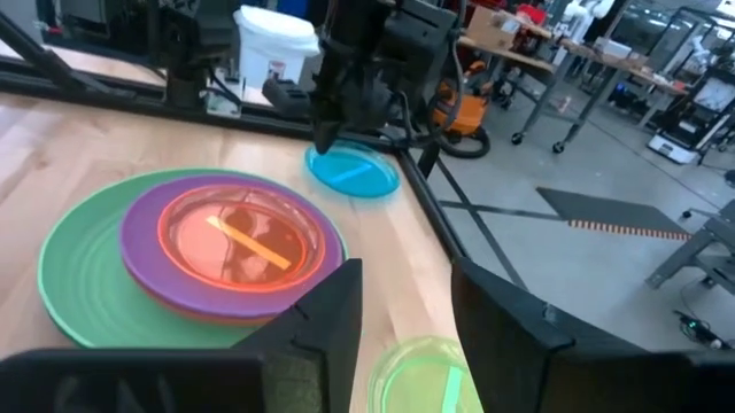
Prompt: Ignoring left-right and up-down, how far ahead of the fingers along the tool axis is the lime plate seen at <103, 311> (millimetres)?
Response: 143

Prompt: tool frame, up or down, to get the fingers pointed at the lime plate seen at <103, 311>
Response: down

